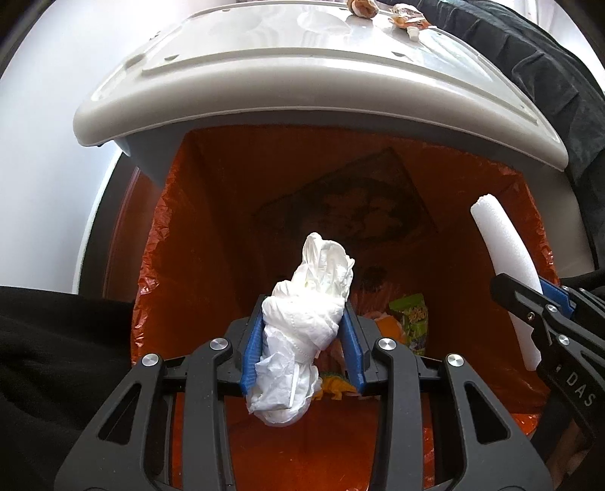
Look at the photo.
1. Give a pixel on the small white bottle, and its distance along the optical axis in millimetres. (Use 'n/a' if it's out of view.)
n/a
2. How far into the scene is the spot at pixel (233,115), counting from the camera? Report lengths in millimetres.
145 mm
3. What distance separates the orange plastic bag seen at (159,242) from the camera? Report lengths in millimetres. (Use 'n/a' if it's out of view.)
124 mm
4. Where along the depth axis is the spot at pixel (261,382), counting from the camera? Report lengths in millimetres.
78 mm
5. Check whether the crumpled white tissue wad lies at a greater depth than the spot at pixel (406,77). (Use 'n/a' if it's out of view.)
no
